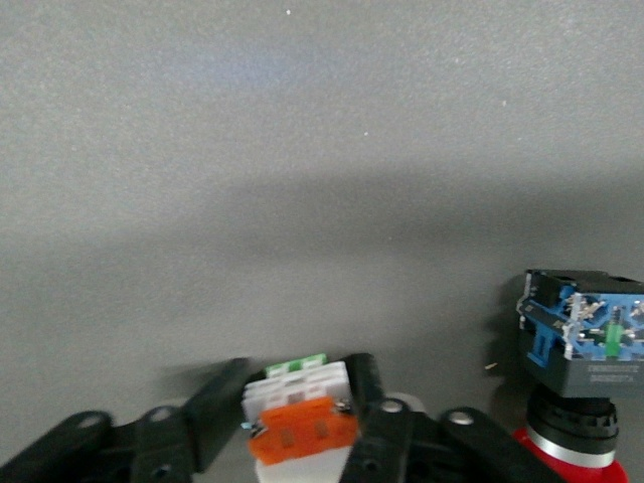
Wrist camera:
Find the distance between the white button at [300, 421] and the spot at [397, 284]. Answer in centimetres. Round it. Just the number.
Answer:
6
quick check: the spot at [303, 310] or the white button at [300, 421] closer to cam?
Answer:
white button at [300, 421]
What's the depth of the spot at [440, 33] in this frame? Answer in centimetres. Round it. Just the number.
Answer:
13
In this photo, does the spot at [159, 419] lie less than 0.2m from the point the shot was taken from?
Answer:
Yes
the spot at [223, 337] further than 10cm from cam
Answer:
Yes
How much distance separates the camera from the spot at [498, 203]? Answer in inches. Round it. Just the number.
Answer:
6
